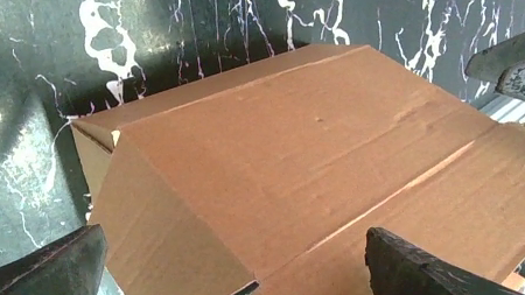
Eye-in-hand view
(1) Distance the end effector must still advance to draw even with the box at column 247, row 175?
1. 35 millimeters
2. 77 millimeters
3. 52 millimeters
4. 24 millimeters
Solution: 1
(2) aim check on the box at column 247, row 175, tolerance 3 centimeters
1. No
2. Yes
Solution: 2
